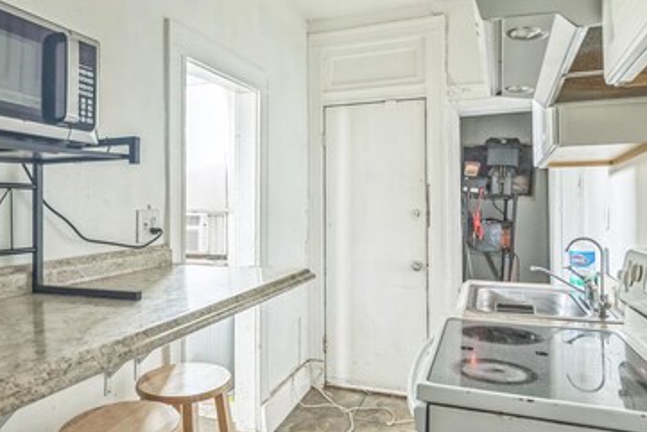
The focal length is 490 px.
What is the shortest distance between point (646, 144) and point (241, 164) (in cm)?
196

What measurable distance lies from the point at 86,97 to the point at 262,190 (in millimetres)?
1821

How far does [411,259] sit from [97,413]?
244 cm

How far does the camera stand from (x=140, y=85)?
6.03ft

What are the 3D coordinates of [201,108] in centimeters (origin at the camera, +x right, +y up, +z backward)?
(-97, 85, -377)

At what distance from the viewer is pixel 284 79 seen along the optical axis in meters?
3.22

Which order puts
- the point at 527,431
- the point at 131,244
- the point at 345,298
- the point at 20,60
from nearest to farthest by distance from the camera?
1. the point at 20,60
2. the point at 527,431
3. the point at 131,244
4. the point at 345,298

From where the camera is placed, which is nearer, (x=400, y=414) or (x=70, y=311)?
(x=70, y=311)

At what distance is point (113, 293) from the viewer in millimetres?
1188

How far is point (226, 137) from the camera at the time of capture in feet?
9.74

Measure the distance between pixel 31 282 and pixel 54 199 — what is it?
0.27 metres

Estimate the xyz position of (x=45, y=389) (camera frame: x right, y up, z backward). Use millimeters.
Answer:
(-388, -240, -670)

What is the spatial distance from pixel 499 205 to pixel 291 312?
9.08 ft

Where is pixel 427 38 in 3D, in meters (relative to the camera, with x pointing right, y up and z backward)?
(0.70, 1.23, -3.39)

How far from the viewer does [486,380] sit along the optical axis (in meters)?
1.34

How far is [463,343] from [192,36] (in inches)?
66.5

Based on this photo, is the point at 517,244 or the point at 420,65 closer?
the point at 420,65

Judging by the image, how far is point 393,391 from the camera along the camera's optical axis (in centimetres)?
352

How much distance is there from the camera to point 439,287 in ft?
11.3

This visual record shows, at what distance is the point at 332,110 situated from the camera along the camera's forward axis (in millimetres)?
3645

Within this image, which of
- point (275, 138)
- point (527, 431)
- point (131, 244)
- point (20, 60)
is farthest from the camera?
point (275, 138)

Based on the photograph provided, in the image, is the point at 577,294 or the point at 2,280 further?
the point at 577,294

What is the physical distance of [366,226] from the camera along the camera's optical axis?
142 inches
